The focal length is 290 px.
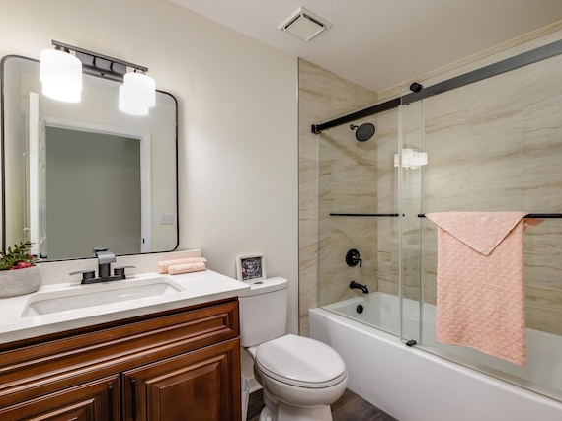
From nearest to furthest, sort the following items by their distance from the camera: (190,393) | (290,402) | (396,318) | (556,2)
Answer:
(190,393), (290,402), (556,2), (396,318)

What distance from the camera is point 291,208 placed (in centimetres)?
217

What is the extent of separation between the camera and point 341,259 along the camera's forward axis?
245 centimetres

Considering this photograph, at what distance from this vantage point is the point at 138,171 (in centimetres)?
155

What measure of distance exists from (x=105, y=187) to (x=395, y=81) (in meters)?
2.46

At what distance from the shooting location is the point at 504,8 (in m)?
1.66

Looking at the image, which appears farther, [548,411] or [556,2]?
[556,2]

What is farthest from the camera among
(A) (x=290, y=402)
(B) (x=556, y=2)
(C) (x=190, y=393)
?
(B) (x=556, y=2)

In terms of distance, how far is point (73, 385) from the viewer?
860 mm

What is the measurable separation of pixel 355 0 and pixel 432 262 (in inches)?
59.7

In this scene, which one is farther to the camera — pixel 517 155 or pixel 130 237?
pixel 517 155

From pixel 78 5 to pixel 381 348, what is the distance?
7.87 ft

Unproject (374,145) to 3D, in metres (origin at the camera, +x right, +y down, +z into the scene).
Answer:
(0.84, -0.58, 2.61)

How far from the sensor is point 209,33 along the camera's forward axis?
1.78 m

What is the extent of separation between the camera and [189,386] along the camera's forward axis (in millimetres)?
1058

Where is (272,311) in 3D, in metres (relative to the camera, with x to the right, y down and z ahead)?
(-0.05, 0.61, 1.77)

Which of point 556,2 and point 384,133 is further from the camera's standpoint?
point 384,133

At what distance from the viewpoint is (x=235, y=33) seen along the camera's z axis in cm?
188

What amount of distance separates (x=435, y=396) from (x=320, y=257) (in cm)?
112

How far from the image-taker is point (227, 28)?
1.85m

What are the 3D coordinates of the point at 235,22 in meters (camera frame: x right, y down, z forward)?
(-0.28, -1.16, 1.79)

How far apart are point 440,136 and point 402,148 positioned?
1.30 ft

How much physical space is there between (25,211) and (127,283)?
52 cm
